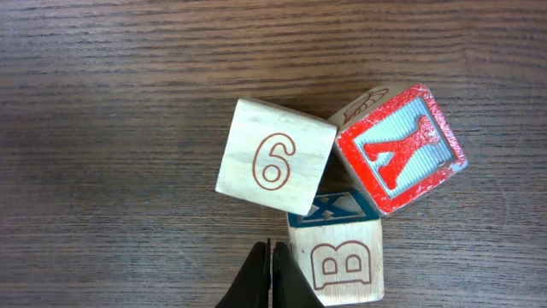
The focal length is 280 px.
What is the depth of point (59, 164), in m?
0.116
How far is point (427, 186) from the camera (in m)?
0.083
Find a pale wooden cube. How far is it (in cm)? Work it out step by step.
Position in the image: (279, 138)
Edges: (227, 142), (323, 171)
Size in the image = √((323 - 227)² + (171 - 142)²) = 100 px
Physical size ≈ 3.0 cm
Distance = focal length × physical size / size in the image = 280 × 3.0 / 100 = 8.4 cm
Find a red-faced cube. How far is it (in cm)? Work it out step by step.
Position in the image: (399, 151)
Edges: (349, 171), (442, 113)
Size in the image = √((442 - 349)² + (171 - 113)²) = 110 px
Physical size ≈ 3.1 cm
Distance = focal length × physical size / size in the image = 280 × 3.1 / 110 = 7.9 cm
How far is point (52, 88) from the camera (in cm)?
10.9
